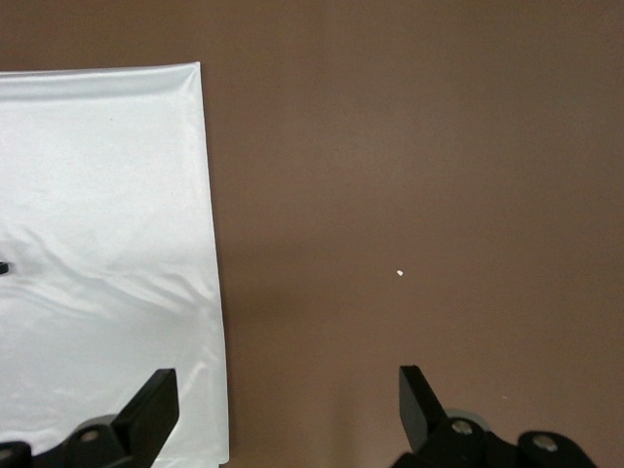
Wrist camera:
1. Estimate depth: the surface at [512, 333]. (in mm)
I'd say 646 millimetres.
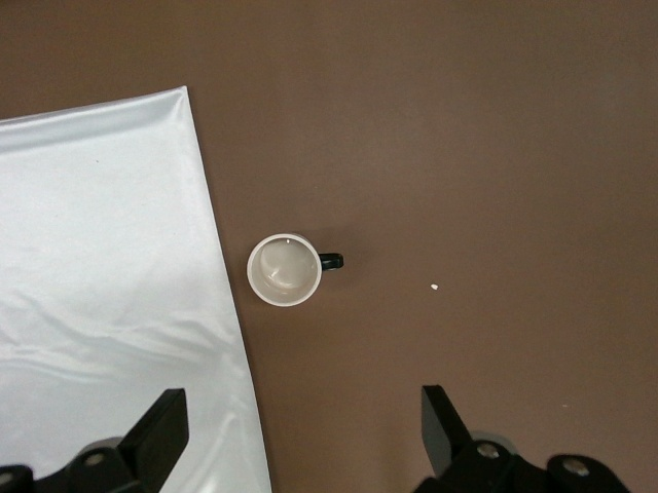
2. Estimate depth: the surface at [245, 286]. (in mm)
I'd say 599 millimetres.
